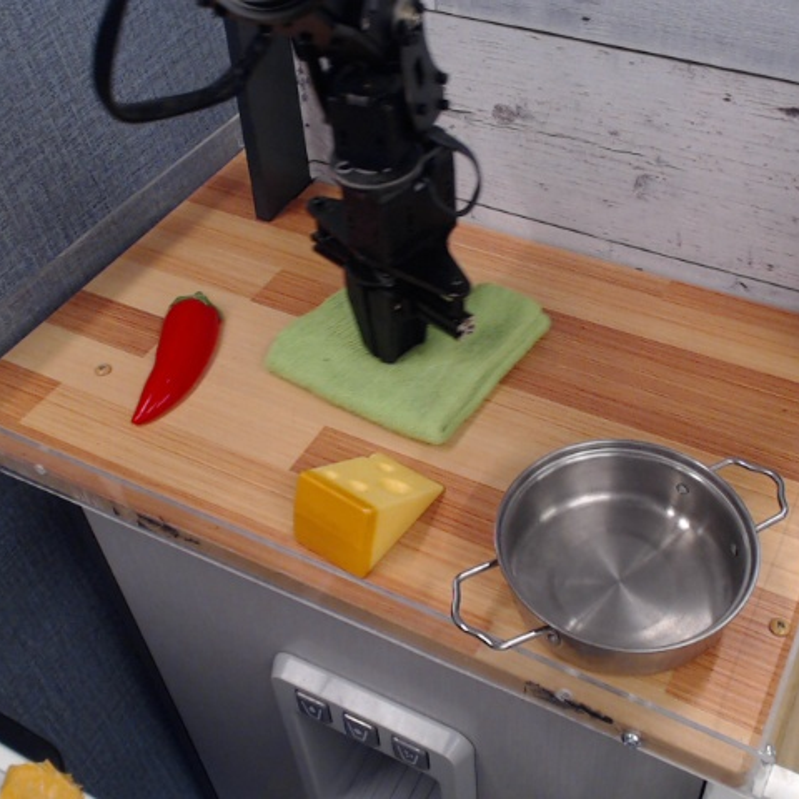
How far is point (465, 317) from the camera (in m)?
0.458
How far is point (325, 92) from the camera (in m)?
0.420
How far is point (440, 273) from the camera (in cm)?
45.0
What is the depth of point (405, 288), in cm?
46.5
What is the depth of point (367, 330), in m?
0.500
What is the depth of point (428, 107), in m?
0.423
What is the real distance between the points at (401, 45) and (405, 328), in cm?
15.0
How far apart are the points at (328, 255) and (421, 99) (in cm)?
11.2
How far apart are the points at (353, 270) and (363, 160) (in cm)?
6.5
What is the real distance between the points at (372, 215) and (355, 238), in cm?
2.3
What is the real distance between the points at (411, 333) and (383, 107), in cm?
12.9
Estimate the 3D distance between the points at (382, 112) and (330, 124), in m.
0.036
